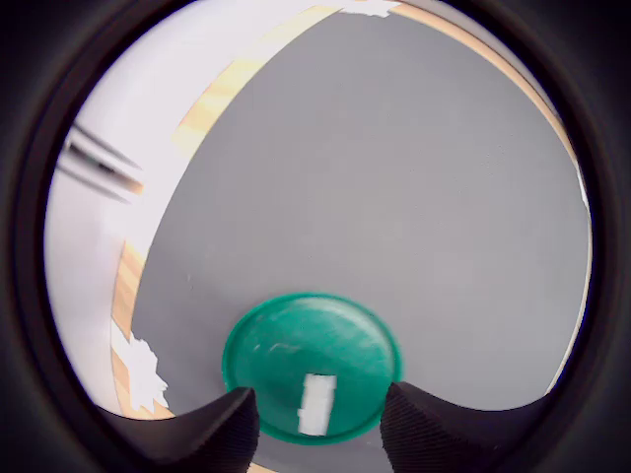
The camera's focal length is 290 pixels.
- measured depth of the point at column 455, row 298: 11.6cm
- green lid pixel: column 286, row 340
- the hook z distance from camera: no hook in this image
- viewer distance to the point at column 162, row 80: 9.6cm
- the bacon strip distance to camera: not in view
